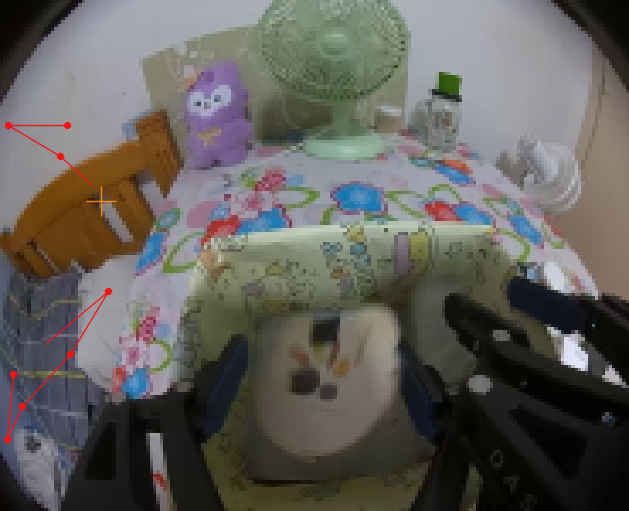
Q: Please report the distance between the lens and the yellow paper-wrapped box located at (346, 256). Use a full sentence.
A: The camera sees the yellow paper-wrapped box located at (346, 256) at a depth of 146 mm.
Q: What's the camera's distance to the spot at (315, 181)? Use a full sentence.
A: The spot at (315, 181) has a depth from the camera of 350 mm.
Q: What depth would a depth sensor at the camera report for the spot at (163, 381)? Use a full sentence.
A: Along the camera's viewing axis, the spot at (163, 381) is 172 mm out.
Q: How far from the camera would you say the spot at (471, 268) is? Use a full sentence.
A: The camera is separated from the spot at (471, 268) by 158 mm.
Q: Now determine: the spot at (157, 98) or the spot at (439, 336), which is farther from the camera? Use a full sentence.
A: Out of the spot at (157, 98) and the spot at (439, 336), the one further from the camera is the spot at (157, 98).
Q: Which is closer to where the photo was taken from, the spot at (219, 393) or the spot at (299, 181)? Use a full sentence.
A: Of the spot at (299, 181) and the spot at (219, 393), the one nearer the lens is the spot at (219, 393).
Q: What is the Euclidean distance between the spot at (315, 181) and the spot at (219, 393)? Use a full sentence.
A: A string stretched from the spot at (315, 181) to the spot at (219, 393) would measure 334 mm.
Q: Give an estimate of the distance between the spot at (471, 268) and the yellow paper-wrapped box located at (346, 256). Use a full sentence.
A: Between the spot at (471, 268) and the yellow paper-wrapped box located at (346, 256), the distance is 101 mm.
